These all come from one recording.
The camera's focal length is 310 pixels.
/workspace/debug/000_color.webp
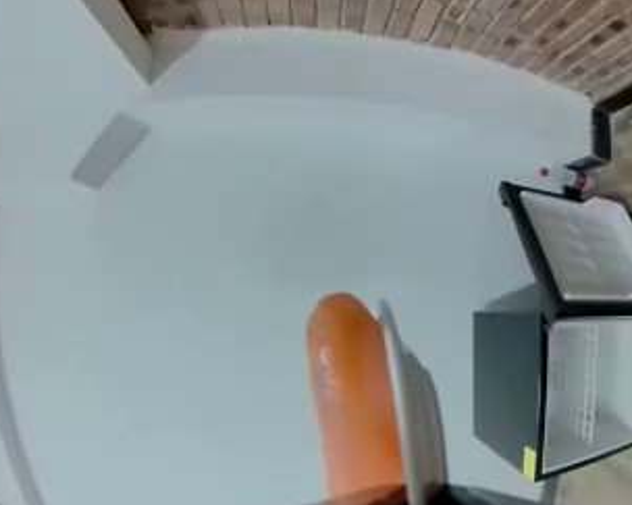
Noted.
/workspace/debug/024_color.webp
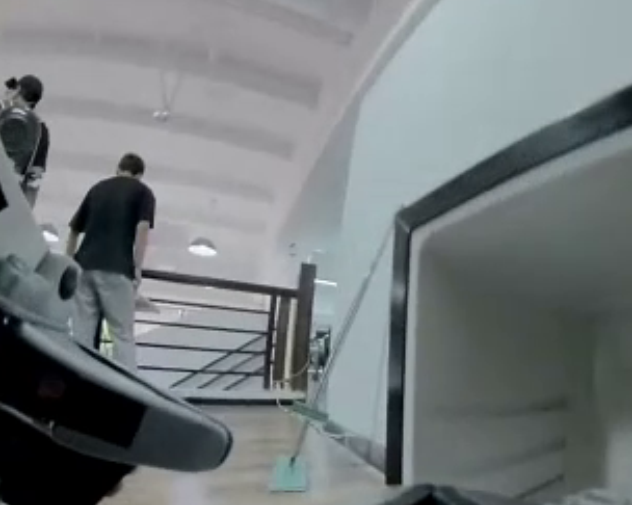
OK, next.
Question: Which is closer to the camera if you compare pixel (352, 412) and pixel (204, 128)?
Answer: Pixel (352, 412).

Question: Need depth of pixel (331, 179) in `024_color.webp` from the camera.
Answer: 315.4 cm.

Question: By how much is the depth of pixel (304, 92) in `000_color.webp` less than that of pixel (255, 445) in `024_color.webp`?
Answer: 47.1 cm.

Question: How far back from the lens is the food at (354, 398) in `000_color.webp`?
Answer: 10.4 cm.

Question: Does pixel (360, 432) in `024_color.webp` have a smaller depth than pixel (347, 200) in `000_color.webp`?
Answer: No.

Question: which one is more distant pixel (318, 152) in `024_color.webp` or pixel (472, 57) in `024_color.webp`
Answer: Pixel (318, 152) in `024_color.webp`.

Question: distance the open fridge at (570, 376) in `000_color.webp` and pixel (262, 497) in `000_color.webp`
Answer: 102.9 cm.

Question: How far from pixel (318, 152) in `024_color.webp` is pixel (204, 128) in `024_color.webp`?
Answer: 129.8 cm.

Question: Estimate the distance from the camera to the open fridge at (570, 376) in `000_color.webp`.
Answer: 62.2 cm.

